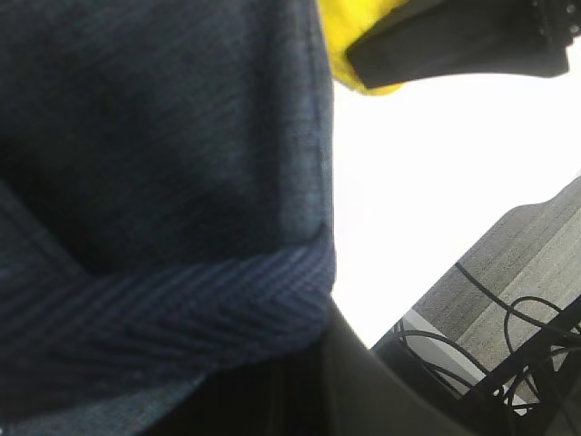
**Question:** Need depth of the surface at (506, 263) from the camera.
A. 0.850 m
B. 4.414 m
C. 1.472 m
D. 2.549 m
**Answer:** C

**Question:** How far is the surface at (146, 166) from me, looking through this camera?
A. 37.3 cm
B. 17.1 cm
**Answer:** B

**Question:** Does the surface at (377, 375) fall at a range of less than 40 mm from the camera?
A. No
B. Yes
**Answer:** A

